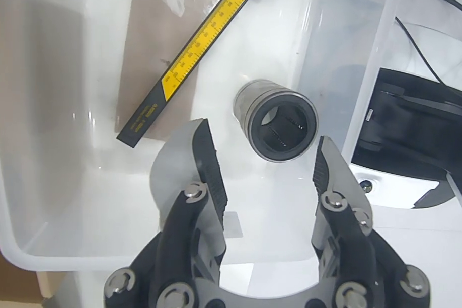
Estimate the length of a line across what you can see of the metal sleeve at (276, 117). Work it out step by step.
Physical span ≈ 4.8 cm
Endpoints: (245, 135), (308, 100)
Span in the image = sqrt((308 - 245)^2 + (135 - 100)^2) = 72 px
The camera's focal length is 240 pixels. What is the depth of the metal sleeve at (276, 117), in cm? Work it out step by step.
Depth = focal length * physical span / span in the image = 240 * 4.8 / 72 = 16.0 cm
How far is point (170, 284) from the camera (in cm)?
6.6
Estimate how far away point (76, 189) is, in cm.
18.9
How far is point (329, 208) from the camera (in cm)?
9.0
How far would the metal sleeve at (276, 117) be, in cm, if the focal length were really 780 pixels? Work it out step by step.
Depth = focal length * physical span / span in the image = 780 * 4.8 / 72 = 52.0 cm
